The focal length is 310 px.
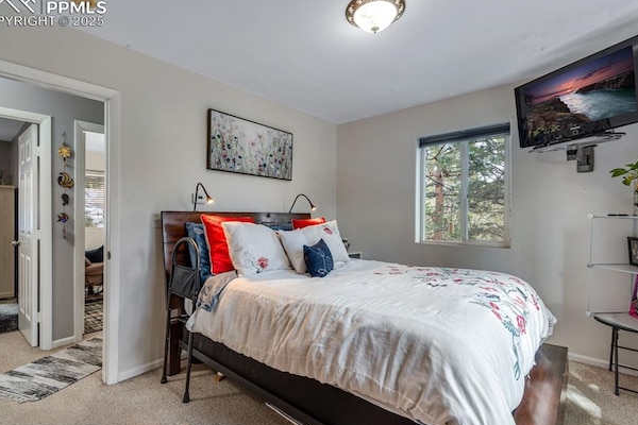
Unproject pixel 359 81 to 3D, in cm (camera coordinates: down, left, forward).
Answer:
(-127, -39, 304)

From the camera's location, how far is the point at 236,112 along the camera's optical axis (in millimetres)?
3174

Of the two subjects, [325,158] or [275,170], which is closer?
[275,170]

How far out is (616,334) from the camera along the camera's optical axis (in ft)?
7.57

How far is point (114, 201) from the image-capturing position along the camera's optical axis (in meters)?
2.29

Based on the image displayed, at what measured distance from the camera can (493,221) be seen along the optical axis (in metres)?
3.26

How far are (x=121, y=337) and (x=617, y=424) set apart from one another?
333 centimetres

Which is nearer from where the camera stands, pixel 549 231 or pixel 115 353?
pixel 115 353

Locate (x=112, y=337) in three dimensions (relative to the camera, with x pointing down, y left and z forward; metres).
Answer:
(0.94, 1.55, 2.30)

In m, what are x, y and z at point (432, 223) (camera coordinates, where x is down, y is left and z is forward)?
(0.13, -1.33, 3.71)

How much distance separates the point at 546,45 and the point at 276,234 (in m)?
2.55

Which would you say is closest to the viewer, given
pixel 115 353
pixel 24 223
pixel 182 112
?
pixel 115 353

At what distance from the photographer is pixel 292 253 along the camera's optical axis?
97.1 inches

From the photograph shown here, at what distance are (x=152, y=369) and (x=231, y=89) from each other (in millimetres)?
2630

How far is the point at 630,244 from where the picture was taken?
2.46 metres

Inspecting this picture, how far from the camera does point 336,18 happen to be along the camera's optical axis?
81.2 inches

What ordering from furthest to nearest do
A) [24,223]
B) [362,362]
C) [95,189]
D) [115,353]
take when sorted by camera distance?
1. [95,189]
2. [24,223]
3. [115,353]
4. [362,362]

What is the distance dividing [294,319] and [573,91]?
2.57 m

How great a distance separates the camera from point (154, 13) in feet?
6.58

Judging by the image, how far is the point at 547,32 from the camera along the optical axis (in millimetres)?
2246

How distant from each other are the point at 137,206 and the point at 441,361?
2332 millimetres

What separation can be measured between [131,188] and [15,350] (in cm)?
200

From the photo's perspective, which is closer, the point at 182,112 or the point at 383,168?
the point at 182,112
